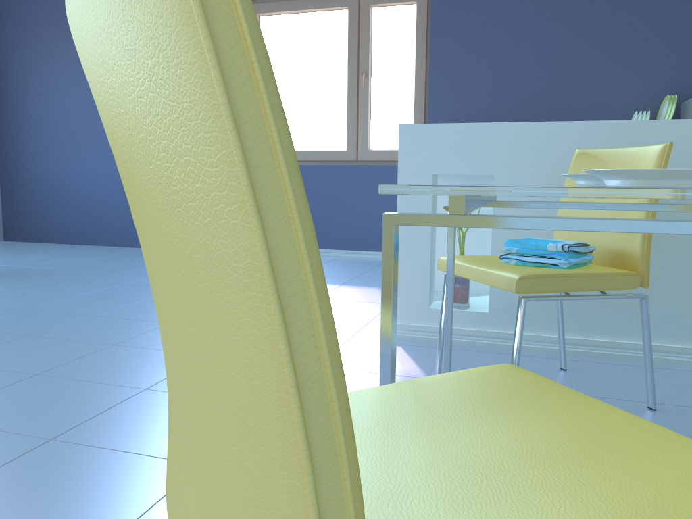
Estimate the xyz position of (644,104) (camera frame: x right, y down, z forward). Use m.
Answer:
(1.93, -1.01, 3.88)

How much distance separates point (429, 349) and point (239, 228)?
199 cm

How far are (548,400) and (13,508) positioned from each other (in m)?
0.99

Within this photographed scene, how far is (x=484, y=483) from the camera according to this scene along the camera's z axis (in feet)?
1.44

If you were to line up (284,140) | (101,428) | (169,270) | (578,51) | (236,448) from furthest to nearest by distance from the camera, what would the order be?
(578,51) → (101,428) → (169,270) → (236,448) → (284,140)

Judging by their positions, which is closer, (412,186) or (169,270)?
(169,270)

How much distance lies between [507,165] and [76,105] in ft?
14.3

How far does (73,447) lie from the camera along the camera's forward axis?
4.38ft

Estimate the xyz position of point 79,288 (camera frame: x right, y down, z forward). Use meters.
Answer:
(-1.45, 0.16, 3.25)

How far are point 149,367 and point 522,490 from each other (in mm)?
1657

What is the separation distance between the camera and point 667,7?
149 inches

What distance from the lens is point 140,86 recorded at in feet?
0.76

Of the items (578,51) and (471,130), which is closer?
(471,130)

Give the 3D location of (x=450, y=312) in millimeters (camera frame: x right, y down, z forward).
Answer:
(244, 124, 1401)

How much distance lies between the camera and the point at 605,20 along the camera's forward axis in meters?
3.89

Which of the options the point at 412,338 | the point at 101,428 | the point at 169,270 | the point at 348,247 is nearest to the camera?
the point at 169,270

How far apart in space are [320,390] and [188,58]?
12 centimetres

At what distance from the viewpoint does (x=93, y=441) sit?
136cm

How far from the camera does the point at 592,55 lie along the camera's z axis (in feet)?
12.9

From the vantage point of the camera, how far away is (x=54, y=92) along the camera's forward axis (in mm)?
5234

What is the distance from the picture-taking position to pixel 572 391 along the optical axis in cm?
62

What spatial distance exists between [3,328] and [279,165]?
2.56 m
